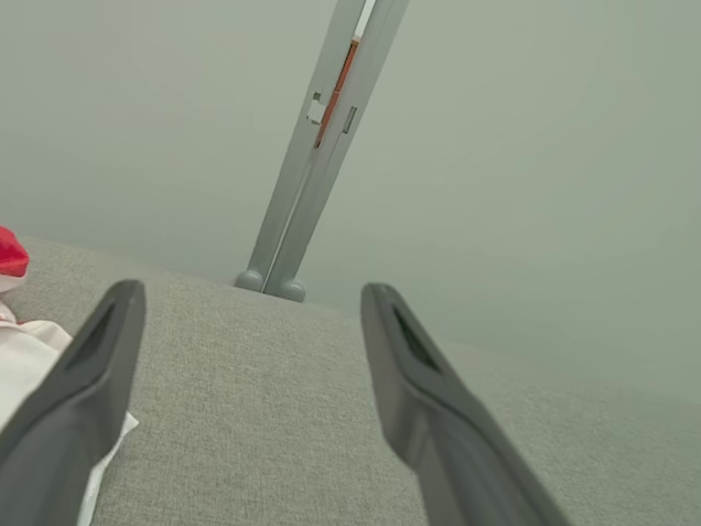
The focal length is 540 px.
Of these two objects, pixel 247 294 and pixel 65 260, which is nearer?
pixel 65 260

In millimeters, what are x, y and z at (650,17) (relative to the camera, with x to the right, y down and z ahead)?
(355, -296, 725)

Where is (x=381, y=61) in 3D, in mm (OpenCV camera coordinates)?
(36, -245, 679)

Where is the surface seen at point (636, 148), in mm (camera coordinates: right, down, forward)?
(371, -152, 801)

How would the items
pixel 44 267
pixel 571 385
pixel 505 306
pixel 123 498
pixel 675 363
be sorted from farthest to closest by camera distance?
pixel 675 363
pixel 505 306
pixel 571 385
pixel 44 267
pixel 123 498

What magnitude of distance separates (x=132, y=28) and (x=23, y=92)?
0.517 ft

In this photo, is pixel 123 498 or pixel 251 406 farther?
pixel 251 406

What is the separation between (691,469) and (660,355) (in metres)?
0.546

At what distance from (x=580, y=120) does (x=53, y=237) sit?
2.349 ft

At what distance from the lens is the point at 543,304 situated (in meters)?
0.889

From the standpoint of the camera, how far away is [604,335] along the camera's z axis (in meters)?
0.939

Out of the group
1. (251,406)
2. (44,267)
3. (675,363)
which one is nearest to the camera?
(251,406)

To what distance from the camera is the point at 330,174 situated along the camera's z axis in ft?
2.396

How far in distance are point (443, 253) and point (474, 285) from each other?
0.076 meters

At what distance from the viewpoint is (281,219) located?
0.746 meters

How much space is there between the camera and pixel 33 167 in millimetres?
635

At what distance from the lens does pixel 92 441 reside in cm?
7.1

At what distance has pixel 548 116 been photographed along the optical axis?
2.476ft

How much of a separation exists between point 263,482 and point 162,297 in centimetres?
17.7

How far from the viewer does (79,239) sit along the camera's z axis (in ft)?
2.266

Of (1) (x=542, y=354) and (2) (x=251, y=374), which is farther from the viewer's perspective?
(1) (x=542, y=354)

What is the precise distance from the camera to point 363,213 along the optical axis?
765mm

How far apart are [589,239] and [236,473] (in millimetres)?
713
